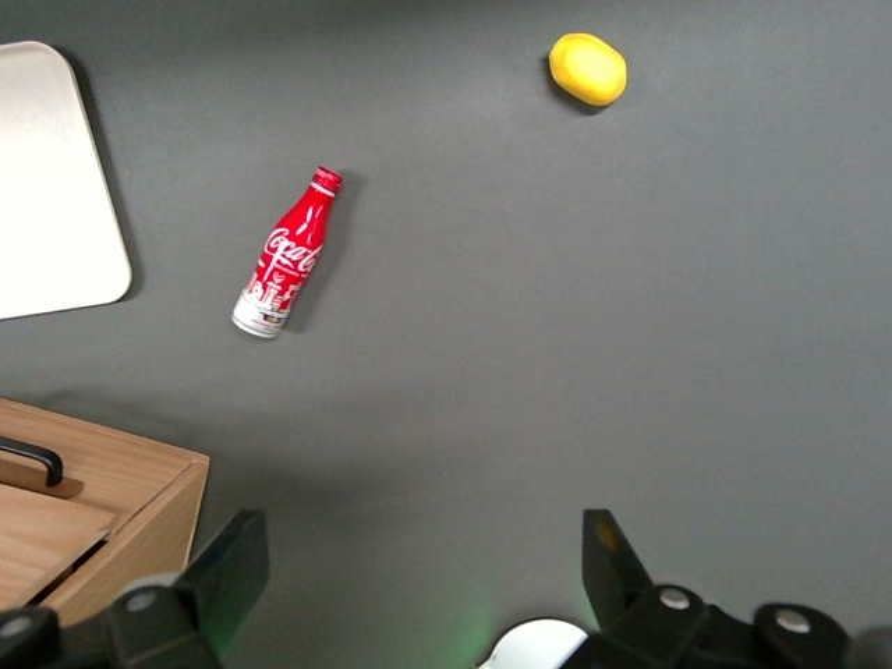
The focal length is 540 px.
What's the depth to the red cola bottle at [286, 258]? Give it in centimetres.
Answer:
57.2 cm
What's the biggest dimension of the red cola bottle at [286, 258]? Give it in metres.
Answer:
0.202 m
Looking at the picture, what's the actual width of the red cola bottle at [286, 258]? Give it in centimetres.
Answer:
5.5 cm
